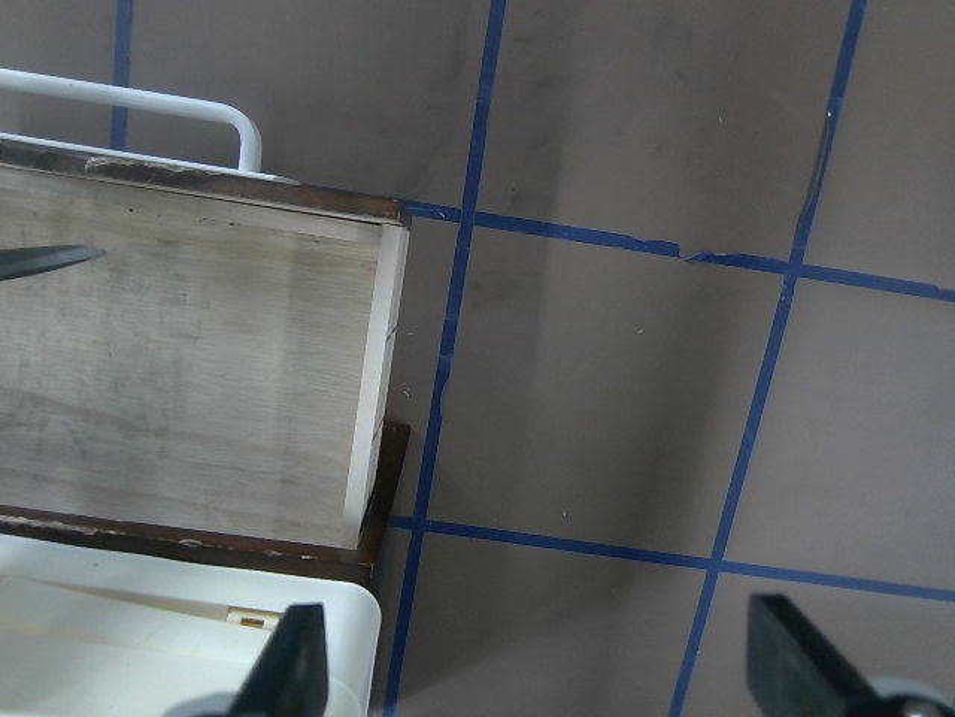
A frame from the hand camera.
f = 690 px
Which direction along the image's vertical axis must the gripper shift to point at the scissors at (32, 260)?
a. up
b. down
a.
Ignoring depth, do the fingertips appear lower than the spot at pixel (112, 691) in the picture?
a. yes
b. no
b.
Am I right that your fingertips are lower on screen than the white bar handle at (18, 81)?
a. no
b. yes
b.
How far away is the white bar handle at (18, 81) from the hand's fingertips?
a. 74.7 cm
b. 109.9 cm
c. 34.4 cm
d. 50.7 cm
c.
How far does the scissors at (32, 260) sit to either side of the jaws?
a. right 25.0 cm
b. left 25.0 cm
b.
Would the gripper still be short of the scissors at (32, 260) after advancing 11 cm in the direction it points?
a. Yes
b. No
a.
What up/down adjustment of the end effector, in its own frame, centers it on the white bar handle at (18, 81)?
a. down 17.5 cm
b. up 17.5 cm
b.
